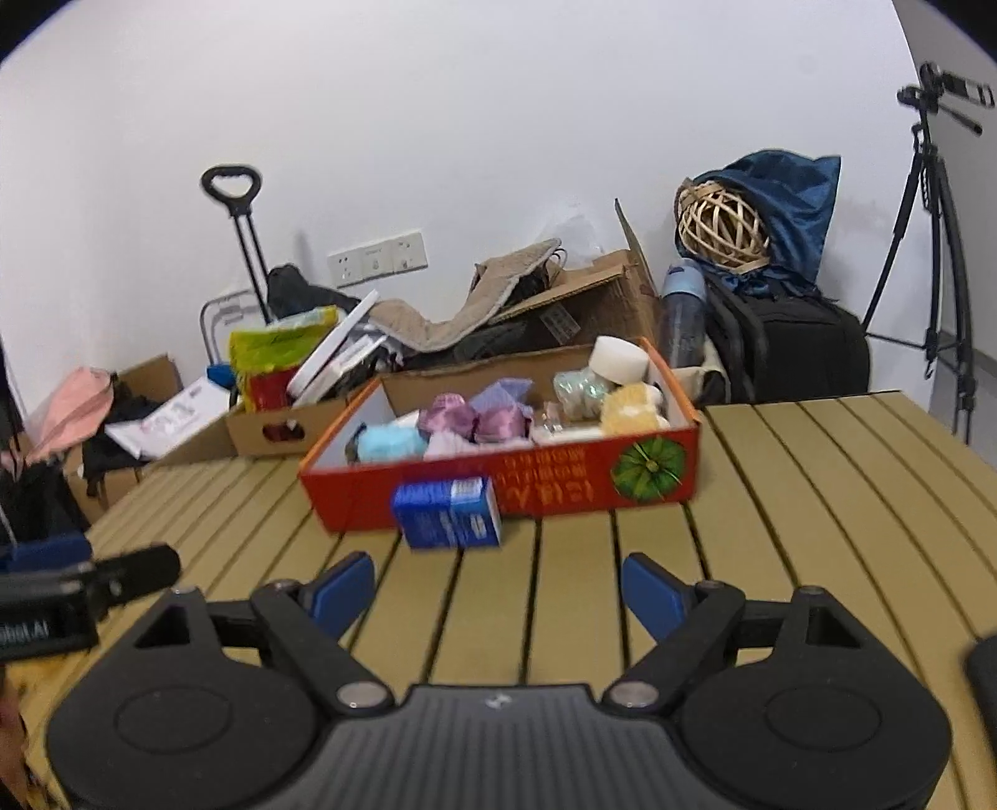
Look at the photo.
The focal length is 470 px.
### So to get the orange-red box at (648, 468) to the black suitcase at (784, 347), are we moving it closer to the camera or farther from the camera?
Farther

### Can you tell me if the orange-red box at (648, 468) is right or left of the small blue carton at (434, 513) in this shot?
Right

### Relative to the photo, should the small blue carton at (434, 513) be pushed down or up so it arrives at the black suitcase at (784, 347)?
Up

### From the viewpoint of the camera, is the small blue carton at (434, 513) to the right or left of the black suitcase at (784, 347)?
Left

